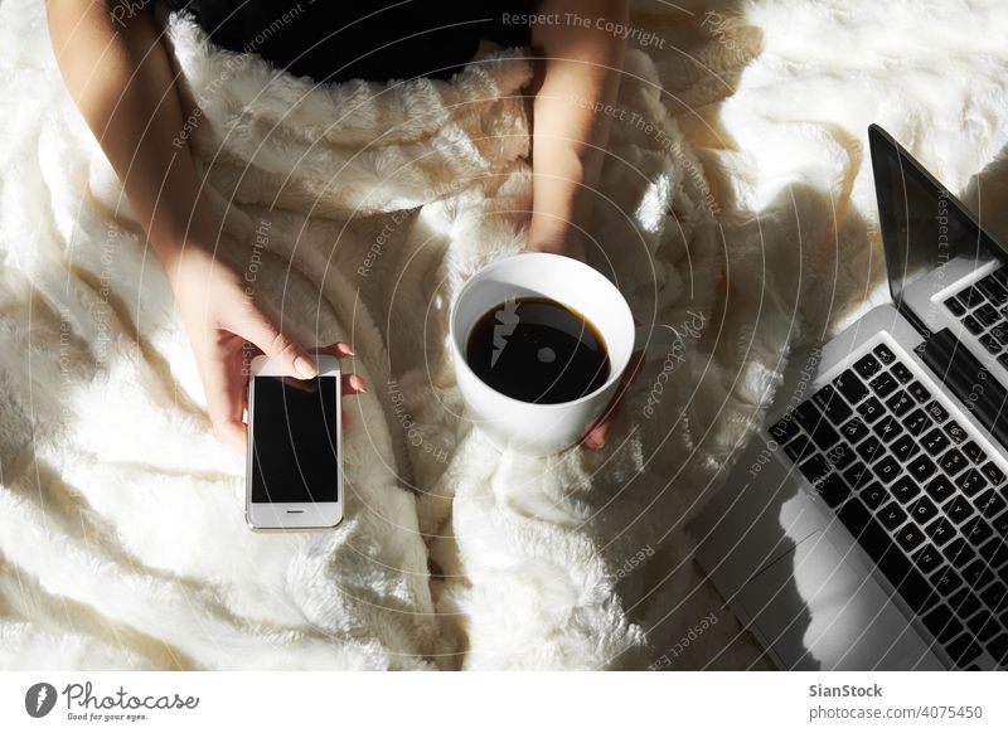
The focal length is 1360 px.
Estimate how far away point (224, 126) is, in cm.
92.3
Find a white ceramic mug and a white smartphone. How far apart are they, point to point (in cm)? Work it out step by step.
White ceramic mug: pixel (576, 297), depth ≈ 87.1 cm
White smartphone: pixel (294, 448), depth ≈ 89.1 cm
Gap across the image ≈ 20.9 cm
Depth gap = 89.1 − 87.1 = 2.0 cm
Total distance = √(gap across the image² + depth gap²) = √(20.9² + 2.0²) = 21.0 cm
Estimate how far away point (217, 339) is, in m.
0.91
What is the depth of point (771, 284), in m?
1.00
